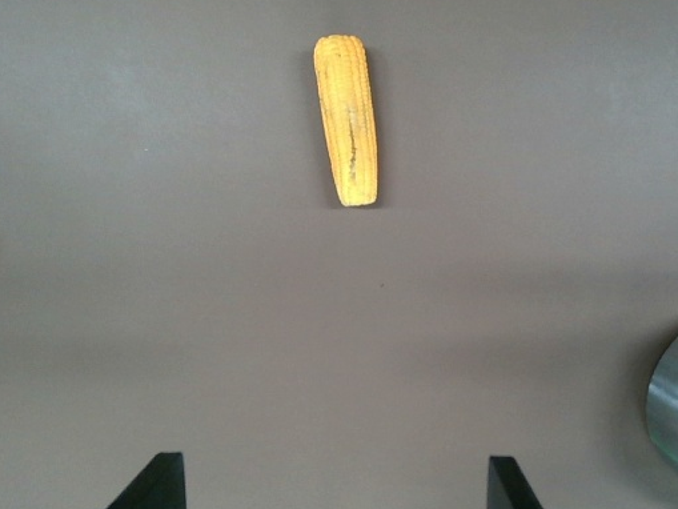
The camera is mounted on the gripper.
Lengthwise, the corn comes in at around 14.9 centimetres.
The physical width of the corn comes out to 4.5 centimetres.
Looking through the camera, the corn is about 45.1 centimetres away.
